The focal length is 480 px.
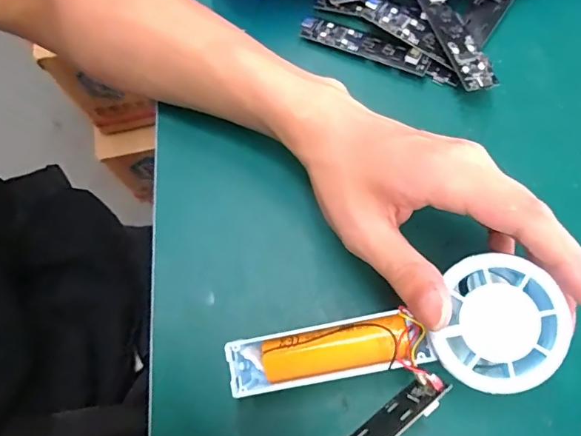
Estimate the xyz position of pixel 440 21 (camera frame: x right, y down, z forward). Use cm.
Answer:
(10.2, -13.2, 31.9)

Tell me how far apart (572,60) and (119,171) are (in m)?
0.711

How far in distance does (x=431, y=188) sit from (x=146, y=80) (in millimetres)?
191

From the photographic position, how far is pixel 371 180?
0.697 feet

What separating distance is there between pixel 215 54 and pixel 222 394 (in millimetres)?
185

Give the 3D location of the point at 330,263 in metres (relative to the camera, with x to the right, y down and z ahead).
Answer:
(0.024, 0.026, 0.275)

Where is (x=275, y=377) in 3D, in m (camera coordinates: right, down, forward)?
(-0.007, 0.077, 0.230)

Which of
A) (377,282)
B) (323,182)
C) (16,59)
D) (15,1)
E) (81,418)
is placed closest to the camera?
(323,182)

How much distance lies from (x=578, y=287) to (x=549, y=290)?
0.011 metres

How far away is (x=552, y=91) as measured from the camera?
30.9 centimetres

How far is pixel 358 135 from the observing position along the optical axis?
22.7cm

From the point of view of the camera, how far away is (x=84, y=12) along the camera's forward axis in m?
0.296

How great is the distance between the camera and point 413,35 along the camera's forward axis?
31.7 cm

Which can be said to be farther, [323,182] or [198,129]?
[198,129]

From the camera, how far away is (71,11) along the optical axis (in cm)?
29.9

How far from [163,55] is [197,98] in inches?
1.15

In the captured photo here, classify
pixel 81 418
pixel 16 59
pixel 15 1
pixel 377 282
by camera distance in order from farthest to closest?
pixel 16 59 > pixel 81 418 > pixel 15 1 > pixel 377 282

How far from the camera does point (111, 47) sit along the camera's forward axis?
29.4 centimetres

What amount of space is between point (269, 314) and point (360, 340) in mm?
64

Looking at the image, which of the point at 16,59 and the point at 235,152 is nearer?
the point at 235,152

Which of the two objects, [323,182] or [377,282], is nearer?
[323,182]

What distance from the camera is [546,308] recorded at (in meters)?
0.191

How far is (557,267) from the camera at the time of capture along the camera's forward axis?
18.4 cm
